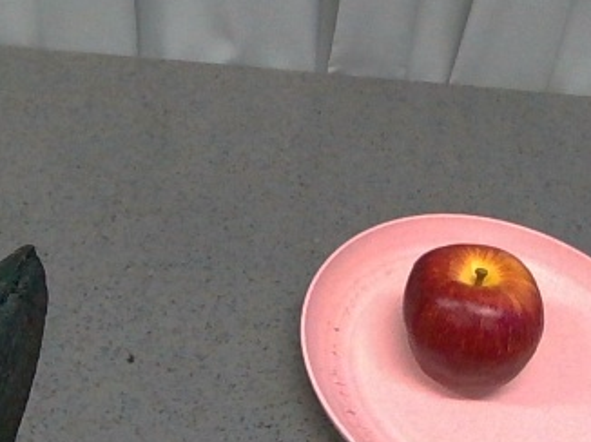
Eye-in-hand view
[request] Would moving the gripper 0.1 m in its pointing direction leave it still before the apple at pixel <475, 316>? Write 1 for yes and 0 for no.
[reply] 1
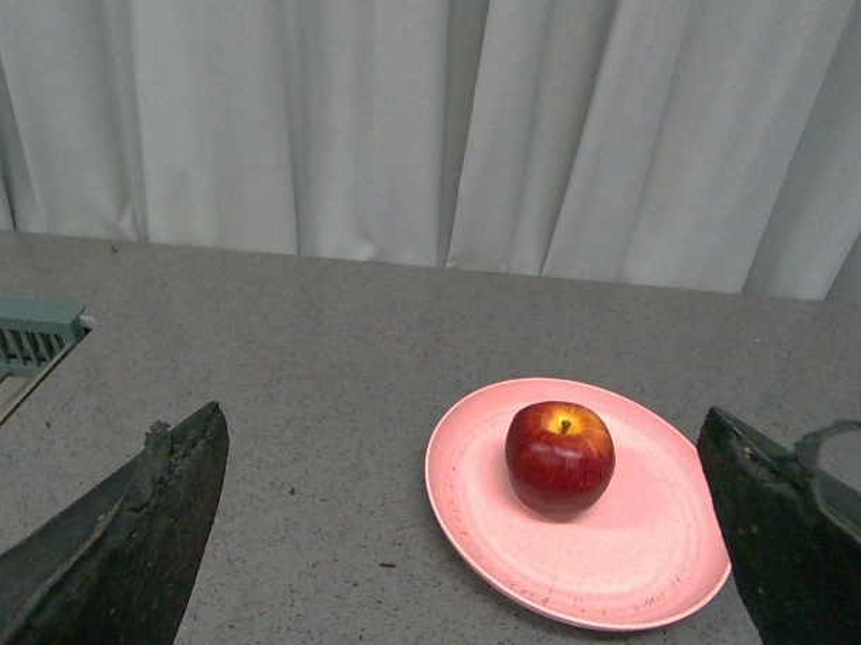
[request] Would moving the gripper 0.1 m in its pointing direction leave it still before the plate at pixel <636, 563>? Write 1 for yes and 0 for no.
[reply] 1
